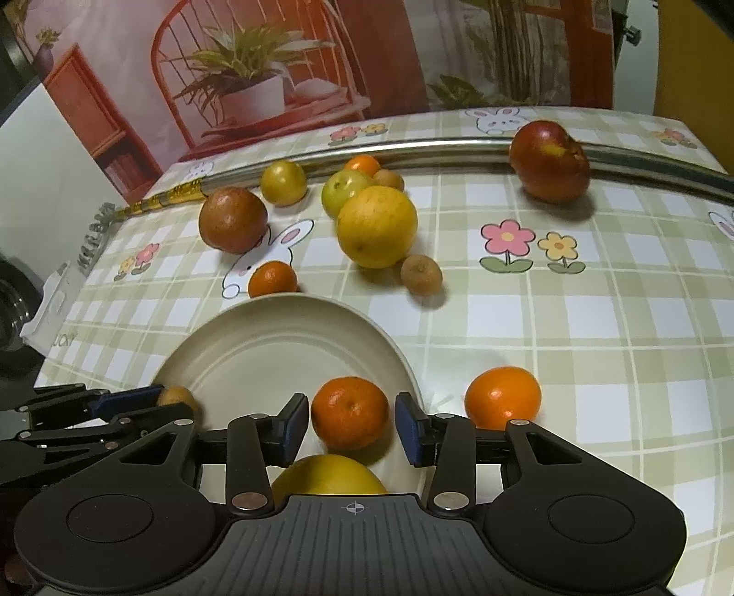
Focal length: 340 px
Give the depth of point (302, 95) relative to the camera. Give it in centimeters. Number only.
55.7
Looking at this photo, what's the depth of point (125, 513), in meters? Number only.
0.043
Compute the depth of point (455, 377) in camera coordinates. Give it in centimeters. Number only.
18.9
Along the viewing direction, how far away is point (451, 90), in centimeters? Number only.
51.0
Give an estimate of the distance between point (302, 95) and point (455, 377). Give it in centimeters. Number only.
61.8
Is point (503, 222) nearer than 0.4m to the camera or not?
Yep.
